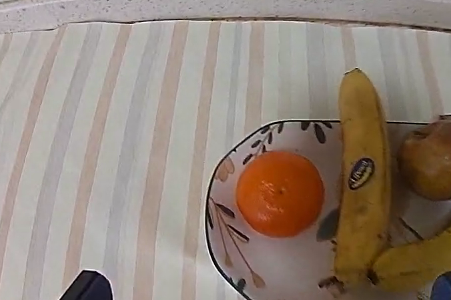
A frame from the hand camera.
Prompt: To shift the view from the orange at (279, 189) toward the banana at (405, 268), should the camera pan right or left?
1. right 2. left
Response: 1

Prompt: Should the camera pan left to bring the banana to the centre of the shot?
1. no 2. yes
Response: 1

